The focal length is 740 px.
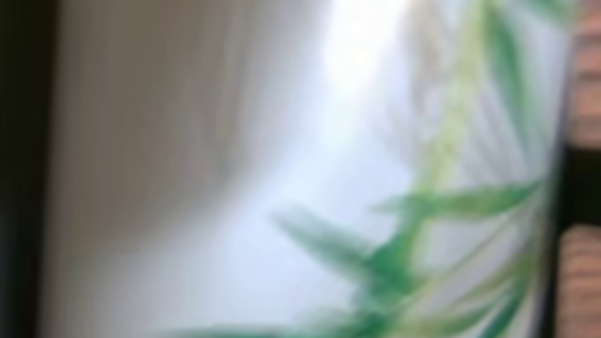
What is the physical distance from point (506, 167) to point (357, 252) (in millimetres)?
16

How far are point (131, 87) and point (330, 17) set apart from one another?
18 millimetres

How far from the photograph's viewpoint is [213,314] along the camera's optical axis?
68mm

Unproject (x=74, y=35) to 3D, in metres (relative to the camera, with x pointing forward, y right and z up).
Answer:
(0.072, -0.022, 0.013)

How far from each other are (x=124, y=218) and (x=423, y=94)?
0.029 meters

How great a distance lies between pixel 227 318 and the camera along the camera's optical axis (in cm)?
6.9

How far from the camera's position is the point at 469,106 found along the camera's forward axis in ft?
0.229

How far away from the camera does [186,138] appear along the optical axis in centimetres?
6.6

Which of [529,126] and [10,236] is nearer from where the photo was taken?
[529,126]

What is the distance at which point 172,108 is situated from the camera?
6.6cm

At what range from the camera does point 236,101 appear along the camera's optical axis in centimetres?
6.5

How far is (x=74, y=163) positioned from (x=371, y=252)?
0.099 ft

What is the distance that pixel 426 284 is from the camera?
0.073 metres

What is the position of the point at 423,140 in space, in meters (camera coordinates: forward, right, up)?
(0.069, 0.010, 0.002)

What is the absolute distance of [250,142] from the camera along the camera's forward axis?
0.065 meters

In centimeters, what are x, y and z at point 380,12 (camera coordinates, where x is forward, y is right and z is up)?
(6.5, 0.6, 1.3)

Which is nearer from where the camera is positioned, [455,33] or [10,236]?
[455,33]

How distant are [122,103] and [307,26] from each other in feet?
0.059

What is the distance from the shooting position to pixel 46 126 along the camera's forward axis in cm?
9.7
